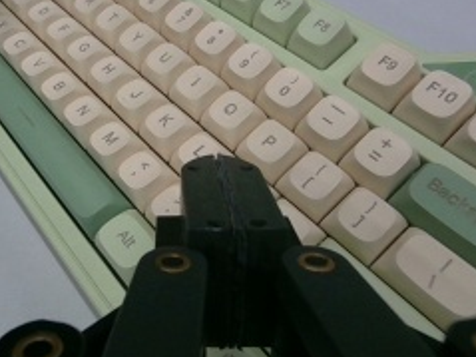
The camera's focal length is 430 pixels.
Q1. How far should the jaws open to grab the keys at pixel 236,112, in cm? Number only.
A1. 1.7

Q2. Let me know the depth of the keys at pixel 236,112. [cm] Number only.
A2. 15.2

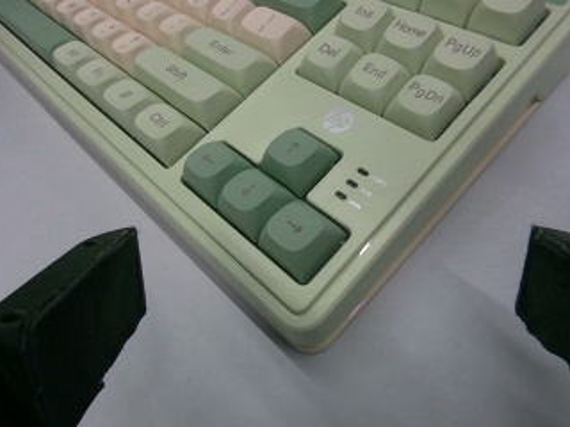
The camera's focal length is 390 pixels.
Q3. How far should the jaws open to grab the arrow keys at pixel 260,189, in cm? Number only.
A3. 1.7

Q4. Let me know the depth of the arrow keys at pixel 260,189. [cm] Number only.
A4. 11.0

